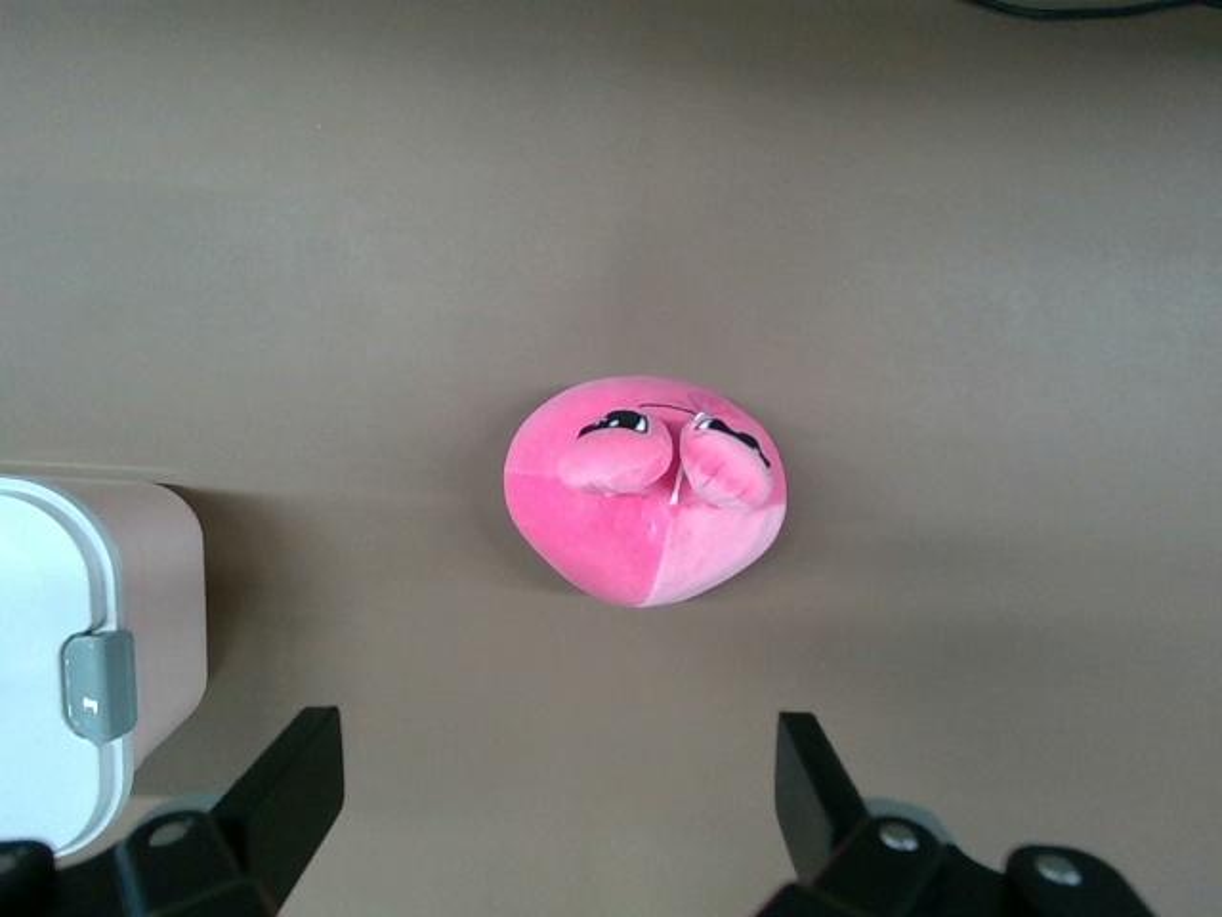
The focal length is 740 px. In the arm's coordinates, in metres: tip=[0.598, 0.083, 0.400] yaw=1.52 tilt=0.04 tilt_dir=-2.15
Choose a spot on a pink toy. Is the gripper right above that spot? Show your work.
Pink toy: at (642, 482)
Spot straight below the gripper: (609, 524)
Gap right in the image ≈ 0.019 m
Gap up in the image ≈ 0.029 m
Image right, in the arm's axes = (cos(yaw), sin(yaw)) = (cos(1.52), sin(1.52)) = (0.051, 0.999)
Image up, in the arm's axes = (-sin(yaw), cos(yaw)) = (-0.999, 0.051)
Move = gap right × image right + gap up × image up = 0.019 × (0.051, 0.999) + 0.029 × (-0.999, 0.051) = (-0.028, 0.020) m
New position = tip + move = (0.598, 0.083) + (-0.028, 0.020) = (0.570, 0.103) m
Distance to move = √((-0.028)² + 0.020²) = 0.034 m
Lined up (within 0.02 m)? 0.034 ≥ 0.02, so no
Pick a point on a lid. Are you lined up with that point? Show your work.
Lid: at (65, 650)
Spot straight below the gripper: (609, 524)
Gap right in the image ≈ -0.314 m
Gap up in the image ≈ -0.070 m
Image right, in the arm's axes = (cos(yaw), sin(yaw)) = (cos(1.52), sin(1.52)) = (0.051, 0.999)
Image up, in the arm's axes = (-sin(yaw), cos(yaw)) = (-0.999, 0.051)
Move = gap right × image right + gap up × image up = -0.314 × (0.051, 0.999) + (-0.070) × (-0.999, 0.051) = (0.054, -0.317) m
New position = tip + move = (0.598, 0.083) + (0.054, -0.317) = (0.652, -0.234) m
Distance to move = √(0.054² + (-0.317)²) = 0.322 m
Lined up (within 0.02 m)? 0.322 ≥ 0.02, so no
